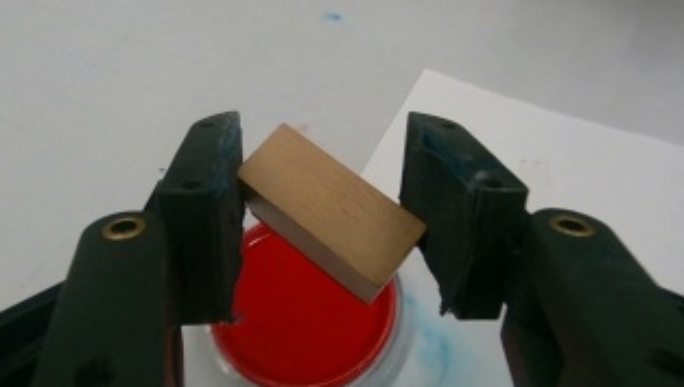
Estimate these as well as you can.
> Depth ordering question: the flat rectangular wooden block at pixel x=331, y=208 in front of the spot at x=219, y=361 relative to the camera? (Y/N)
Y
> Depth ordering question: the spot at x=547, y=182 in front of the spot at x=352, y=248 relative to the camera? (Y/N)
N
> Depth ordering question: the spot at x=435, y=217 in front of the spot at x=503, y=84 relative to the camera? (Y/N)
Y
